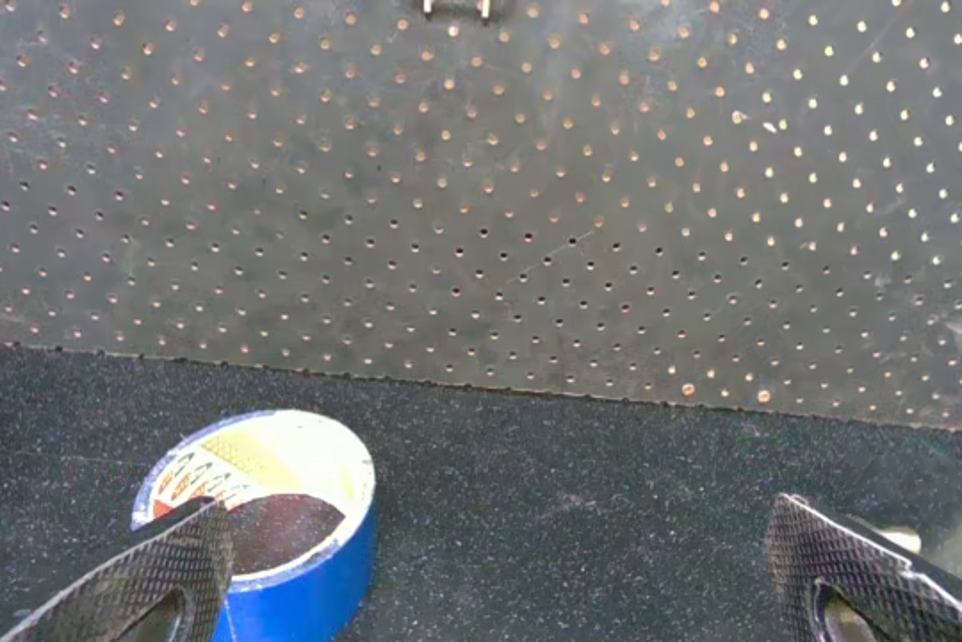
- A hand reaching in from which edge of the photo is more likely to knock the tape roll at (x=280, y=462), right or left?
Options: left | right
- left
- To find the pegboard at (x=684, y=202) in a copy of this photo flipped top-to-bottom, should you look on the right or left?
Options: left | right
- right
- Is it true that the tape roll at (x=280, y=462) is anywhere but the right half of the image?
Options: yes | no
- yes
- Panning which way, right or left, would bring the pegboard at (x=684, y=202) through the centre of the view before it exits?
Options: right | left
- right
